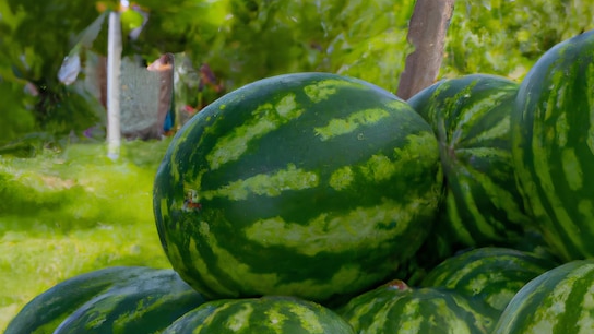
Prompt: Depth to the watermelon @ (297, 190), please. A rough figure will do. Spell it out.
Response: one hundred twenty-eight centimetres

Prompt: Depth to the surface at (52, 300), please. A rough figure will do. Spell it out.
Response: one hundred fifty-three centimetres

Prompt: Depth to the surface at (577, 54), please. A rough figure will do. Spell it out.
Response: one hundred twenty-six centimetres

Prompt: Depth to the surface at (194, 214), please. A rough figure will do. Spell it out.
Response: one hundred thirty-one centimetres

